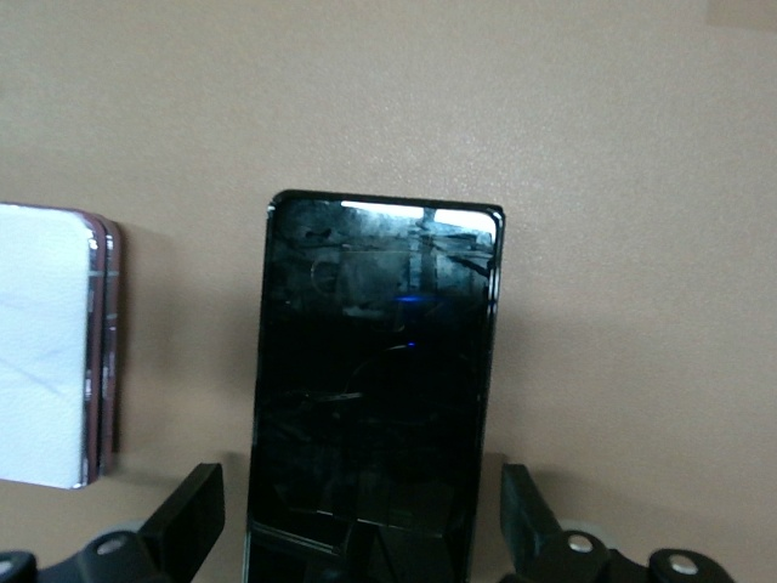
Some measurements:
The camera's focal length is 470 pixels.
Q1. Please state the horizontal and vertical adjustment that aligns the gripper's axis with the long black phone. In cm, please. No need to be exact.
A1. Right 1 centimeter, up 4 centimeters.

